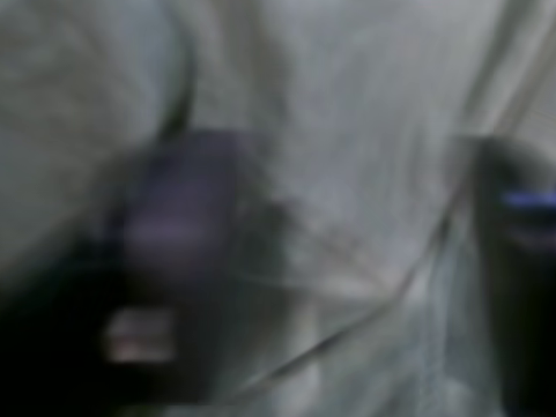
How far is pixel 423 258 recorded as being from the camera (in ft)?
0.568

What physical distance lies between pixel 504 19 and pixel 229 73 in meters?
0.077

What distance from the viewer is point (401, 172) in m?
0.172

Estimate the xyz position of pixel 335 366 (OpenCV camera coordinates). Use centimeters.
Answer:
(1.7, 4.6, 18.2)

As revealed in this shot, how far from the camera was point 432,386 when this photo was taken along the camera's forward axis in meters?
0.176

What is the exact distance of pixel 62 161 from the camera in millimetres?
193

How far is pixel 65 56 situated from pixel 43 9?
15mm

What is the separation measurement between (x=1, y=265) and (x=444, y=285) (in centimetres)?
13.3

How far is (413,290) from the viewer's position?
0.574ft

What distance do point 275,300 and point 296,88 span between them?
6.0 centimetres

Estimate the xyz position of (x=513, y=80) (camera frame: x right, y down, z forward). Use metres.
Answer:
(0.064, -0.035, 0.167)

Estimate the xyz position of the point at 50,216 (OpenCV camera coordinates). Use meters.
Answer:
(-0.066, 0.003, 0.196)

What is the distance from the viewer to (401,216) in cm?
17.2

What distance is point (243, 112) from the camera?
0.594 feet

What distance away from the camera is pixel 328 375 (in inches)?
7.21

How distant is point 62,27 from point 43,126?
0.029m

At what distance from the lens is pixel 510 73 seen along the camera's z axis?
16.7 cm
